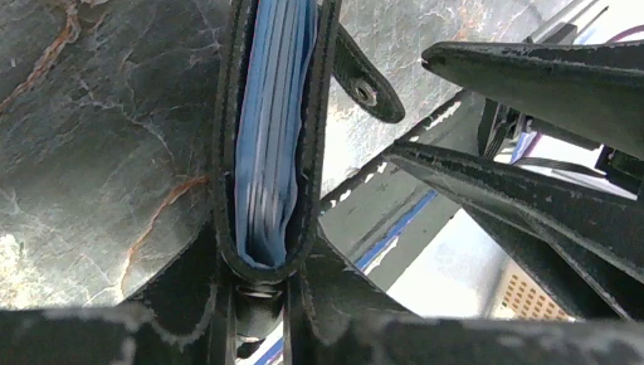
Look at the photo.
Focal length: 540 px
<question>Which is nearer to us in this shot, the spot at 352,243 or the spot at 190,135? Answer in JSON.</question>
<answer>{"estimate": "spot at 190,135"}</answer>
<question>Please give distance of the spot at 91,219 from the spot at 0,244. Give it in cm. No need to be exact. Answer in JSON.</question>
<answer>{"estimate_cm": 2}</answer>
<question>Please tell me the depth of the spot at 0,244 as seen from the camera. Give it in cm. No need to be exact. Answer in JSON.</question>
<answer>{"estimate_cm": 11}</answer>
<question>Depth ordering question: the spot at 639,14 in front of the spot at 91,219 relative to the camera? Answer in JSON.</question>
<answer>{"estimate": false}</answer>
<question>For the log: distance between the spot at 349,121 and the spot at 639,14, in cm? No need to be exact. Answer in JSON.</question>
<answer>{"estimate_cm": 61}</answer>
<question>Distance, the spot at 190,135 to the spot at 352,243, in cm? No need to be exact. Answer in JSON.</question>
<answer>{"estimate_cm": 15}</answer>
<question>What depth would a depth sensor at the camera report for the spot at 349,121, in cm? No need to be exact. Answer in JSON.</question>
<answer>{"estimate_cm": 23}</answer>
